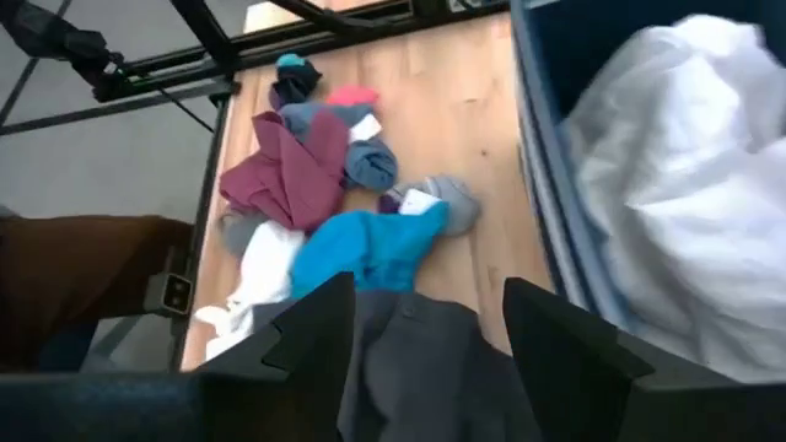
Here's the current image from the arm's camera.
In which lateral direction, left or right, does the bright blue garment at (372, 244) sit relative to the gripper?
Left
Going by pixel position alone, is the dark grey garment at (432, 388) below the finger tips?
Yes
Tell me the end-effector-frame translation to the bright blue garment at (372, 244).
37mm left, then 131mm down, then 331mm forward
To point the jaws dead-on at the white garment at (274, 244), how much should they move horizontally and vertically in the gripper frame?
160mm left, then 142mm down
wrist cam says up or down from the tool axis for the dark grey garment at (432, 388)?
Down
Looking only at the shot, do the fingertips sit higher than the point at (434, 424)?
Yes
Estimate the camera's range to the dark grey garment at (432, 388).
330mm
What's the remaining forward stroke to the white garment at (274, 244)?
354mm
